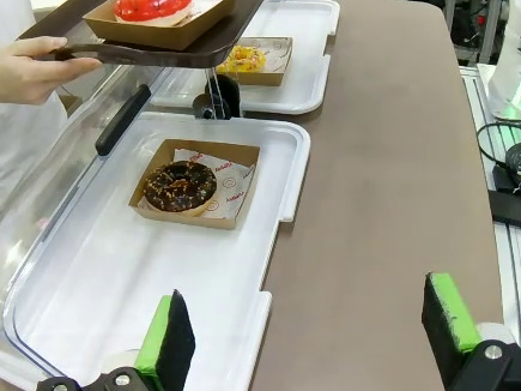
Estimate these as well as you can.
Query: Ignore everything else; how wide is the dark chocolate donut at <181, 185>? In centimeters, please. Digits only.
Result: 9.0
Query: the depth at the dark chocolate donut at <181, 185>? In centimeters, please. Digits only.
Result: 54.2
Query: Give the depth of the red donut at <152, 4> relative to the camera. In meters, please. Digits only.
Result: 0.465
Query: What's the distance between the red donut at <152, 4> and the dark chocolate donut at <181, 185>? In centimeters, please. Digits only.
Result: 22.5
